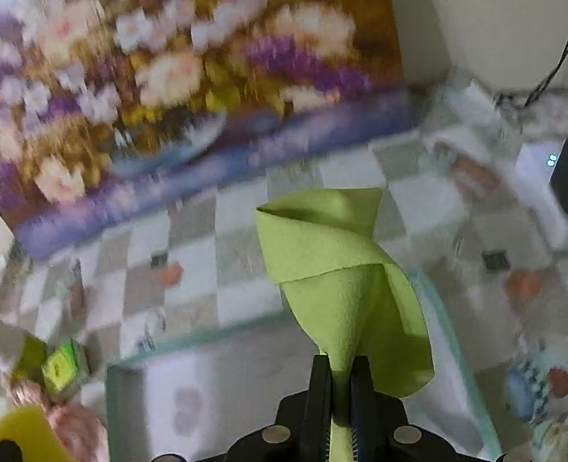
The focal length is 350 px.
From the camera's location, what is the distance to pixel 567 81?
371 millimetres

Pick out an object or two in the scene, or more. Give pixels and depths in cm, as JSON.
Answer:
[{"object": "lime green cloth", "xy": [345, 281], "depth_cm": 11.7}, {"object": "tray", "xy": [450, 344], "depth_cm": 21.5}]

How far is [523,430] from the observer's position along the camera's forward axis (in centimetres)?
17.6

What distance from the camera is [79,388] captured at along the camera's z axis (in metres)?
0.311

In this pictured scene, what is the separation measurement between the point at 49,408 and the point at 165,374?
0.168 meters

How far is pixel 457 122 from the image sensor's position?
36.9 centimetres

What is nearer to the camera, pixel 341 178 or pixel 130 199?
pixel 341 178

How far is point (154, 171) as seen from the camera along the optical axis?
40.2cm

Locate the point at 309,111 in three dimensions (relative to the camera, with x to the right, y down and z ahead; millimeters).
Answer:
(24, -129, 367)

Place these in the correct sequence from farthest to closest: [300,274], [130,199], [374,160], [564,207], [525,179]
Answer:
[130,199], [374,160], [525,179], [564,207], [300,274]

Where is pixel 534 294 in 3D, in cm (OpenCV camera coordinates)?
(20.2, 4.8, 23.1)

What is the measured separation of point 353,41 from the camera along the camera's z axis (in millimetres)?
319

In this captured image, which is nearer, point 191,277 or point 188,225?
point 191,277

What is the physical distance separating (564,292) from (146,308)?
39.6 cm

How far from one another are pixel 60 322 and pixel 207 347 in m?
0.245

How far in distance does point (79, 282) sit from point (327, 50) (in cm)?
40.3

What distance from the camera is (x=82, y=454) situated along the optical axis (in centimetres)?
24.9

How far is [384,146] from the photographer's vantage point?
0.378 metres
